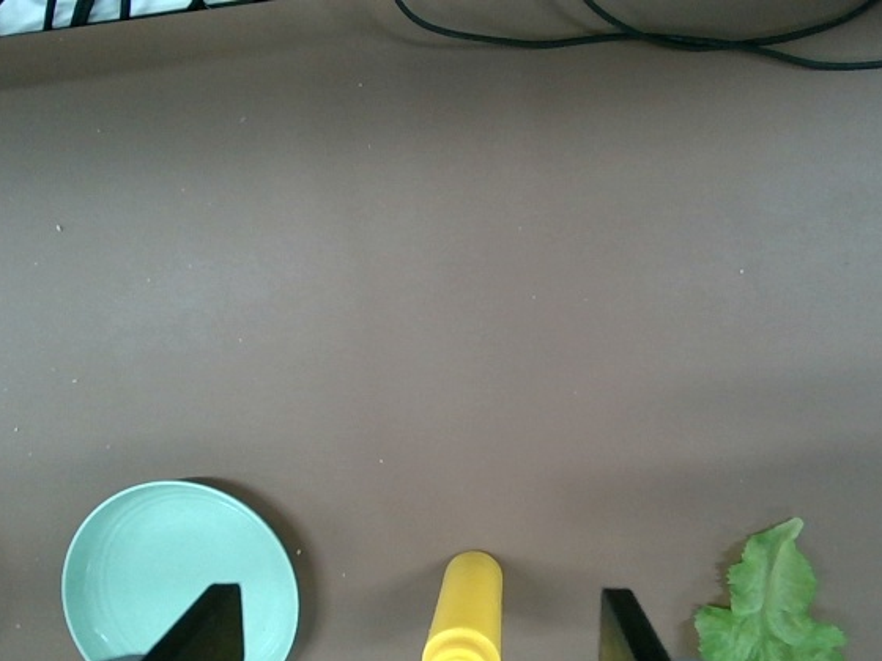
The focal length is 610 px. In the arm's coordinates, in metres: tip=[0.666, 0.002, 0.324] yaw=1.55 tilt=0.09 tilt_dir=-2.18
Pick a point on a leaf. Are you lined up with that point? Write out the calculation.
Leaf: at (766, 638)
Spot straight below the gripper: (480, 428)
Offset right in the image ≈ 0.224 m
Offset up in the image ≈ -0.168 m
Image right, in the arm's axes = (cos(yaw), sin(yaw)) = (cos(1.55), sin(1.55)) = (0.021, 1.000)
Image up, in the arm's axes = (-sin(yaw), cos(yaw)) = (-1.000, 0.021)
Move = offset right × image right + offset up × image up = 0.224 × (0.021, 1.000) + (-0.168) × (-1.000, 0.021) = (0.173, 0.220) m
Goal = tip + move = (0.666, 0.002) + (0.173, 0.220) = (0.839, 0.222) m
Distance to move = √(0.173² + 0.220²) = 0.280 m
Lined up (within 0.02 m)? 0.280 ≥ 0.02, so no
